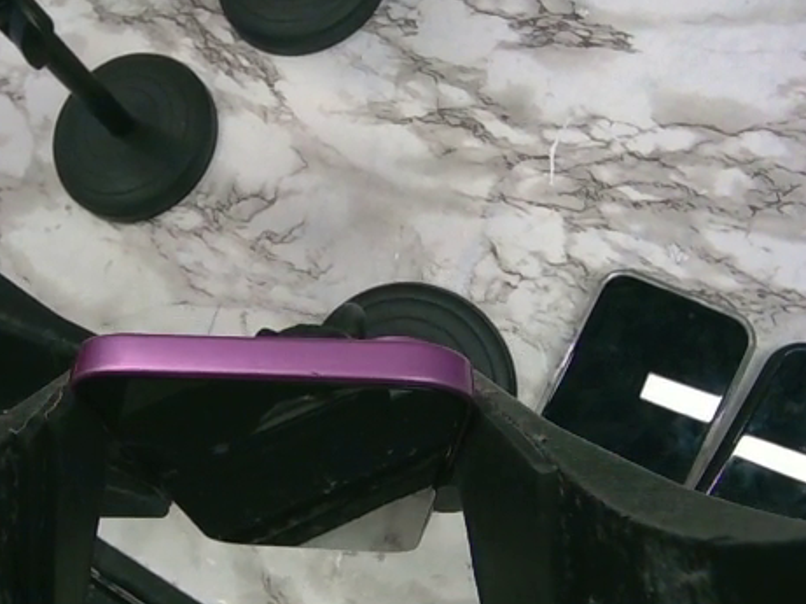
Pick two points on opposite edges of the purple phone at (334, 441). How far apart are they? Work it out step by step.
Physical size ≈ 6.7 cm
Edge pixels: (113, 439), (456, 443)
Size in the image = √((456 - 113)² + (443 - 439)²) = 343 px
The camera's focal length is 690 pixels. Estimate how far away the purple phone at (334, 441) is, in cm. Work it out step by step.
Distance = focal length · physical size / size in the image = 690 · 6.7 / 343 = 13.5 cm
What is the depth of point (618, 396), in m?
0.331
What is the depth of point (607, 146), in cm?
36.7
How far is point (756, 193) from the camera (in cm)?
34.3
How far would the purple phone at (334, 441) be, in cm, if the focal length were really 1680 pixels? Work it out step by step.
Distance = focal length · physical size / size in the image = 1680 · 6.7 / 343 = 32.8 cm
